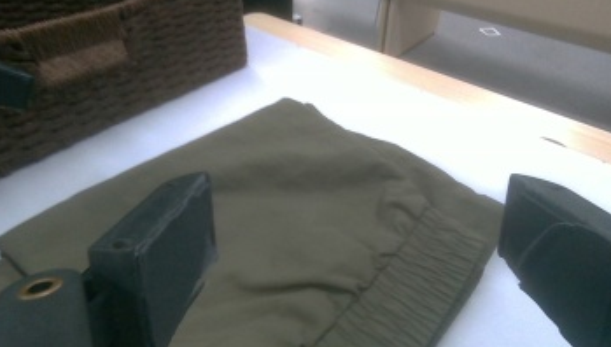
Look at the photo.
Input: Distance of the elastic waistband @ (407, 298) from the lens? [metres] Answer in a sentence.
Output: Relative to the camera, the elastic waistband @ (407, 298) sits at a depth of 0.234 metres.
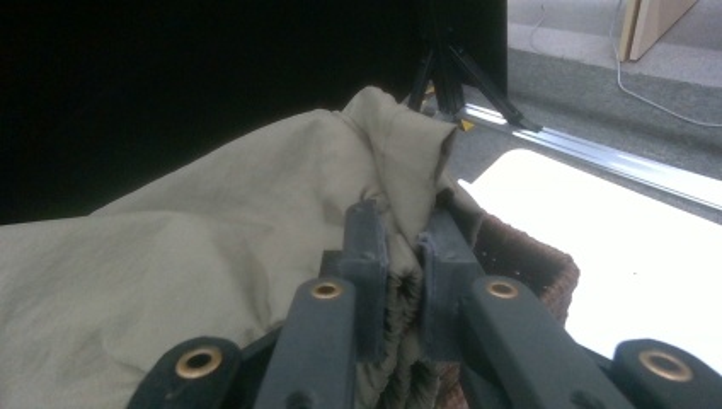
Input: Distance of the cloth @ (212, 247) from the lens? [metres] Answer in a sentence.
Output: Relative to the camera, the cloth @ (212, 247) sits at a depth of 0.163 metres.
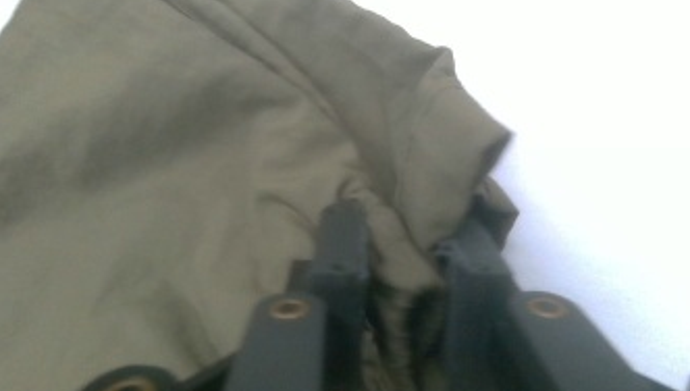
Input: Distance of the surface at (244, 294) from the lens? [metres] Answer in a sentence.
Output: Relative to the camera, the surface at (244, 294) sits at a depth of 0.121 metres.
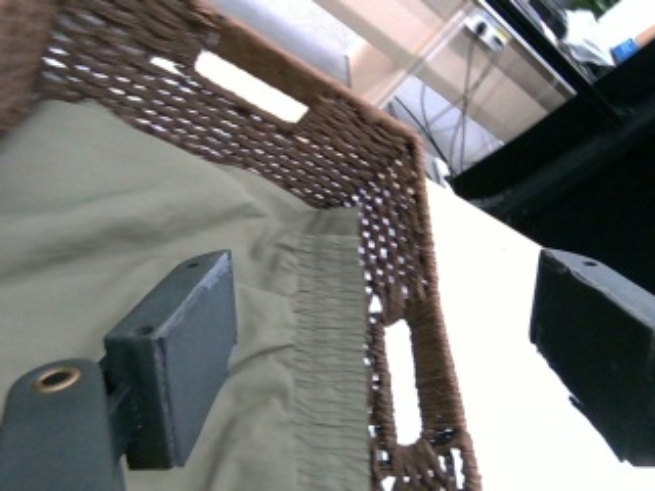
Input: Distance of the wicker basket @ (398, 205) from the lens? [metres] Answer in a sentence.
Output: Relative to the camera, the wicker basket @ (398, 205) sits at a depth of 0.340 metres.
